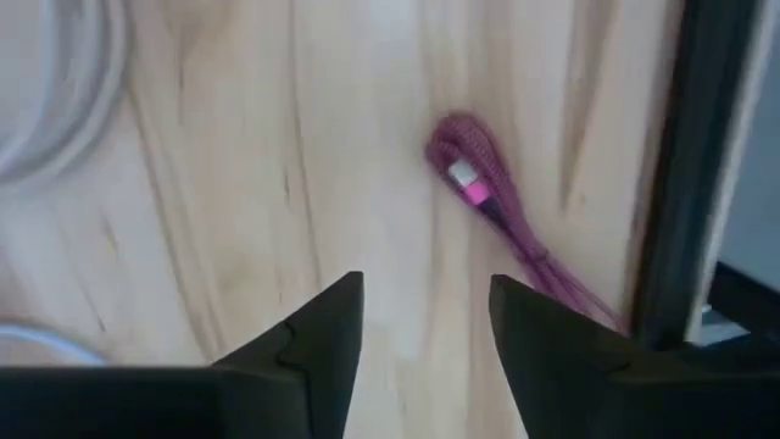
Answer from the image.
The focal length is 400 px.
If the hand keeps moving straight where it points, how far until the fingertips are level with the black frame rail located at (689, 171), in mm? Roughly 93 millimeters.
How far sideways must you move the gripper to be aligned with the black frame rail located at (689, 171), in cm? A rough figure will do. Approximately 14 centimeters right.
